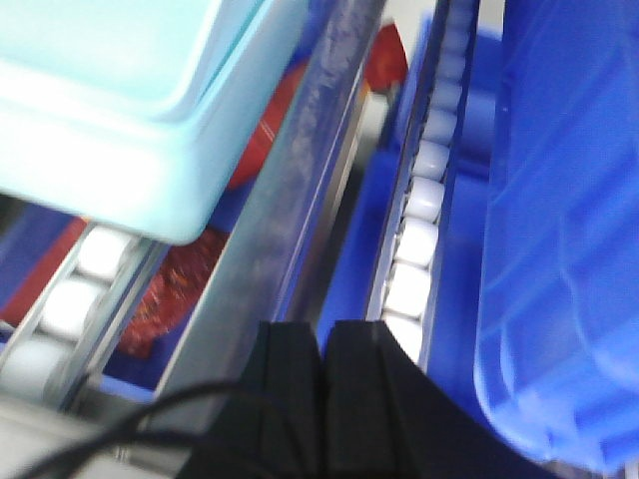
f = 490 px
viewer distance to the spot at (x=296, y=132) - 0.33 m.
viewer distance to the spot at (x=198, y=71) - 0.20 m.
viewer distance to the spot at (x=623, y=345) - 0.18 m.
